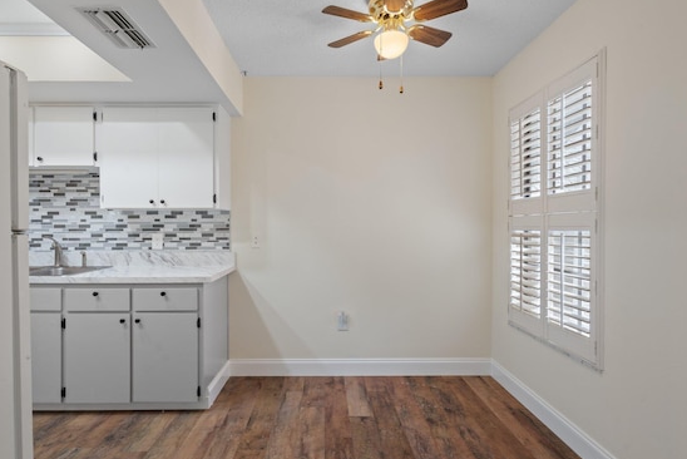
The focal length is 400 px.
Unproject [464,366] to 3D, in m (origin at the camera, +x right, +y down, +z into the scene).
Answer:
(1.02, 1.17, 3.39)

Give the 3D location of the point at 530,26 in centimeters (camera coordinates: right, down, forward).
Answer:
(119, -129, 258)

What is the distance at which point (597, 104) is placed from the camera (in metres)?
2.08

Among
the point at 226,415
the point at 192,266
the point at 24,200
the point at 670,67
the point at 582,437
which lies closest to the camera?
the point at 24,200

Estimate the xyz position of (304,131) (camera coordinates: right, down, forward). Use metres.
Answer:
(-0.34, -0.83, 3.34)

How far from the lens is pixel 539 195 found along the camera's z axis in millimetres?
2603

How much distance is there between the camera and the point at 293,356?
333cm

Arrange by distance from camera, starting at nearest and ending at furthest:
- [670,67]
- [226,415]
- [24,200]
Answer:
[24,200] → [670,67] → [226,415]

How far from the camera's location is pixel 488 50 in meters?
2.91

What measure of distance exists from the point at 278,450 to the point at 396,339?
4.81ft

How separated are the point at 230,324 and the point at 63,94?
2120 millimetres

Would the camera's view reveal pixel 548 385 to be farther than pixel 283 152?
No

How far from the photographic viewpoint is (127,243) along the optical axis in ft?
10.6

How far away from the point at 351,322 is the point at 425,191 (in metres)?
1.28

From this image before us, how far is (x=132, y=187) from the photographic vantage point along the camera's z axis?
117 inches

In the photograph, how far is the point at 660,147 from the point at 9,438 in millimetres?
2471

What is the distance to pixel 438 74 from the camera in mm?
3332

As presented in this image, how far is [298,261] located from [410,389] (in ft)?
4.42

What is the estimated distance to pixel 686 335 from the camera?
1591mm

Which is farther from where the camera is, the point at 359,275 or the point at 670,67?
the point at 359,275

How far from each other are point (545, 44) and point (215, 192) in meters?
2.50

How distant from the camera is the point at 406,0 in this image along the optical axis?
202 cm
